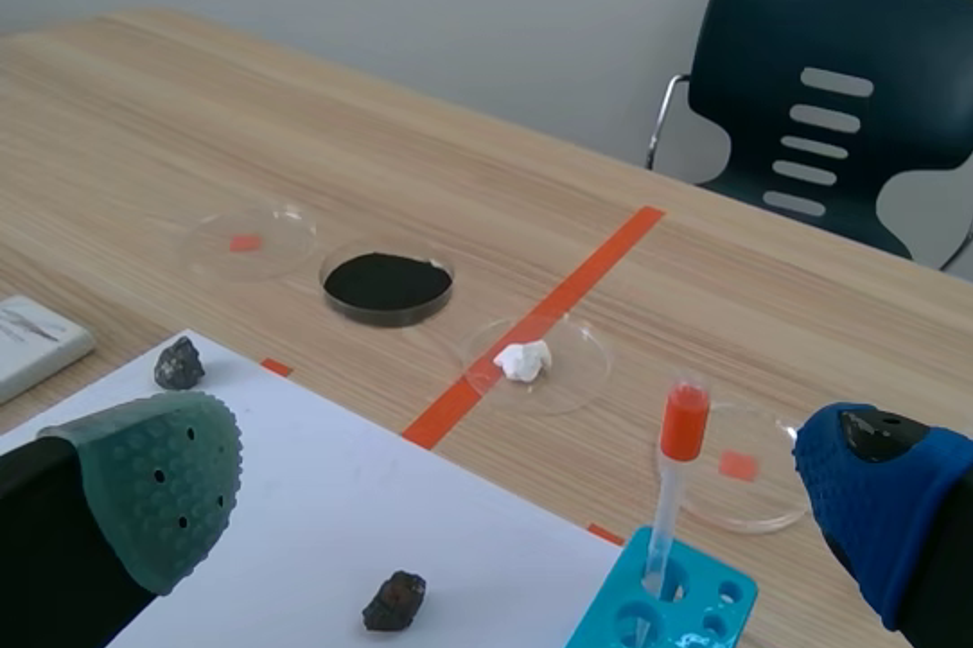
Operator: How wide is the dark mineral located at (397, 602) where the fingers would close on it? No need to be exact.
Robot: 2cm
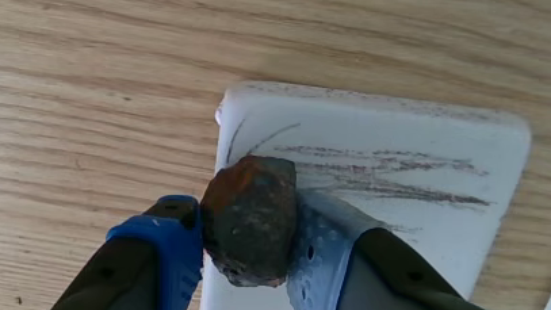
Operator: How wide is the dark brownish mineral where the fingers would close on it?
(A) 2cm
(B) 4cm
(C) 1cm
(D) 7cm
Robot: (A) 2cm
